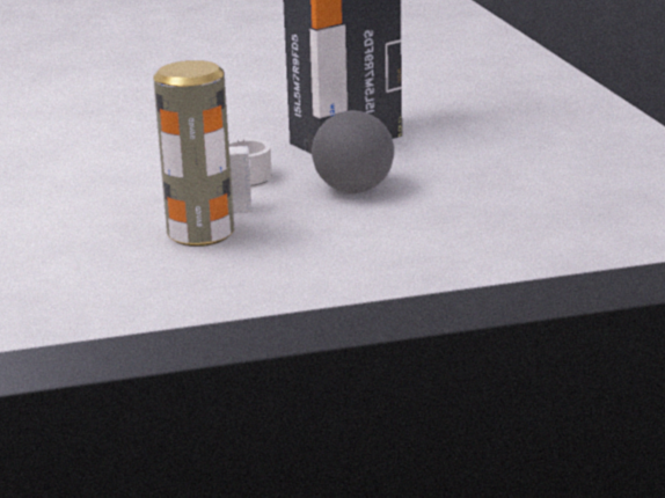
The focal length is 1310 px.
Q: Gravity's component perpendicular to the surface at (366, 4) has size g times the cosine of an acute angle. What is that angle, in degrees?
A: 90 degrees
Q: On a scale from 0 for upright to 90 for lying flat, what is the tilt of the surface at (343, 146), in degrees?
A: 28 degrees
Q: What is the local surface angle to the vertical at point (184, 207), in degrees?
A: 0 degrees
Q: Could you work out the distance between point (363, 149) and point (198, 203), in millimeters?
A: 147mm
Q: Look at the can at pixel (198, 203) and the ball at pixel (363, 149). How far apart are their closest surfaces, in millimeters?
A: 85mm
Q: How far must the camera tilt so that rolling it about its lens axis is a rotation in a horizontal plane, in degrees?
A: 65 degrees
